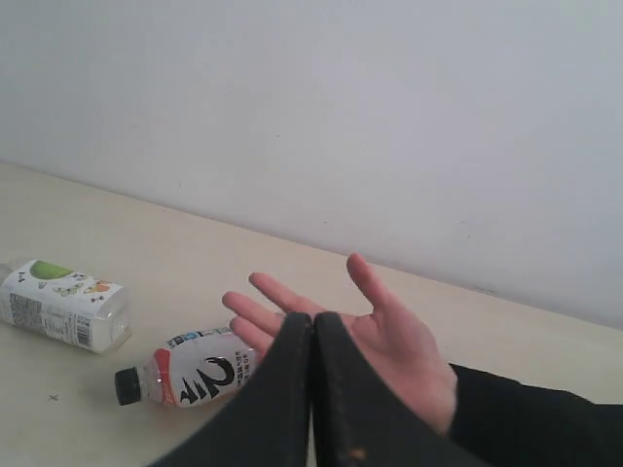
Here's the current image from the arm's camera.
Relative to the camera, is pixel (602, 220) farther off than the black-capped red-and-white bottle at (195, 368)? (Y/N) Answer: Y
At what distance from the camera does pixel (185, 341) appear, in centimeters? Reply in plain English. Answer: The distance from the camera to pixel (185, 341) is 45.8 cm.
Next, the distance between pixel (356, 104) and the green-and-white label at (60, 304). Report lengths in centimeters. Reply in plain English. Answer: The real-world distance between pixel (356, 104) and the green-and-white label at (60, 304) is approximately 42.8 cm.
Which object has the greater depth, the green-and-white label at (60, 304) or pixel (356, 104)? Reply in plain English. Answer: Between pixel (356, 104) and the green-and-white label at (60, 304), the one that lies farther from the camera is pixel (356, 104).
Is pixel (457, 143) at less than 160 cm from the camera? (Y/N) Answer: Y
